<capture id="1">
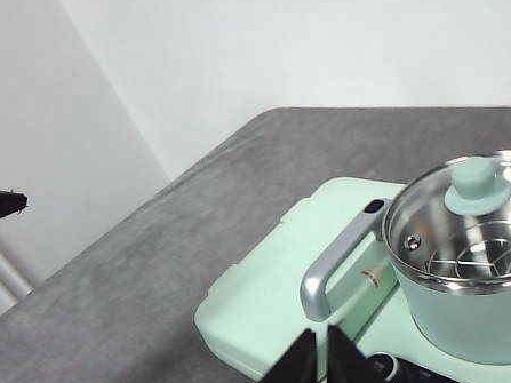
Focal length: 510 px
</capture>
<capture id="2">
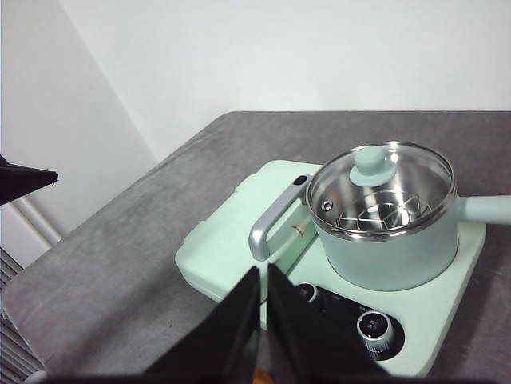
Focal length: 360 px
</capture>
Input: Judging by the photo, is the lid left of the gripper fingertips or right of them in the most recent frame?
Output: right
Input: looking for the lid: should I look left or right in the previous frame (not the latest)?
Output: right
